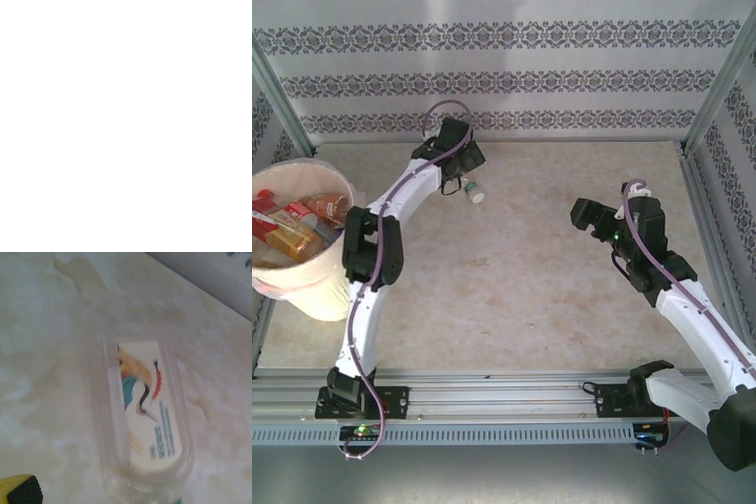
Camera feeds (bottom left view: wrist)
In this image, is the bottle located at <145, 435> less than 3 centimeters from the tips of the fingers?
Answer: No
